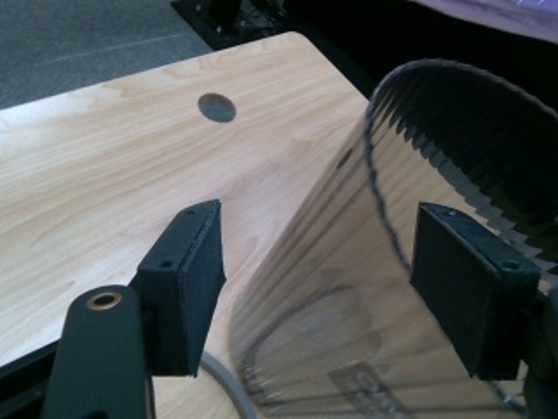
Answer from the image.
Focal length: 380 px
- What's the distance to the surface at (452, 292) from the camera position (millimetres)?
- 80 millimetres
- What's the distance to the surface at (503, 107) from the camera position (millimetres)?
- 236 millimetres
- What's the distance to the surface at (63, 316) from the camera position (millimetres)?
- 302 millimetres
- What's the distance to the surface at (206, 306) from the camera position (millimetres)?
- 88 millimetres
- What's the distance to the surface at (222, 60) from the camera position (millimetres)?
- 528 millimetres
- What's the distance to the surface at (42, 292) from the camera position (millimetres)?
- 306 millimetres
